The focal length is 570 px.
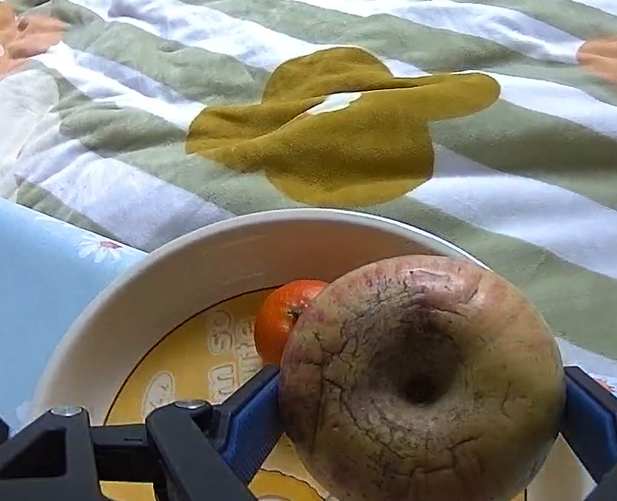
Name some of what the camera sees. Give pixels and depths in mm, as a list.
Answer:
- wrinkled reddish-brown apple [423,393]: 111 mm
- bowl [107,306]: 214 mm

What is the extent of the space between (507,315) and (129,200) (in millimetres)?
465

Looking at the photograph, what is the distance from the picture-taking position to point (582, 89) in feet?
1.709

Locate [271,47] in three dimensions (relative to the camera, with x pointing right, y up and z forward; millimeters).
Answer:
(-50, 239, 649)

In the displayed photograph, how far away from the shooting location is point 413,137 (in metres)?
0.499

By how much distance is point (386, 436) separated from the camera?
0.108 meters

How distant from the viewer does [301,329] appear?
0.123 metres

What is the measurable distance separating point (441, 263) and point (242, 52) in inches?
23.18

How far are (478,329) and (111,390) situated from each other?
0.529 ft

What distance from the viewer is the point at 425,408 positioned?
0.109 m

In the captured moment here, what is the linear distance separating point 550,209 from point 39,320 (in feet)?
1.311

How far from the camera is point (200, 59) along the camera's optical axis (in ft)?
2.154

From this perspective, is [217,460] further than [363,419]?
No

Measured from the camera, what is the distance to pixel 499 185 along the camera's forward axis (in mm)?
475

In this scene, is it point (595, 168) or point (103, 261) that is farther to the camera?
point (595, 168)

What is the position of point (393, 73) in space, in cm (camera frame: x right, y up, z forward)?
(8.7, 19.0, 58.6)

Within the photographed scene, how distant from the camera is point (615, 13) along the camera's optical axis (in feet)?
1.966

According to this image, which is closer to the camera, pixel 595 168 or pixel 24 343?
pixel 24 343
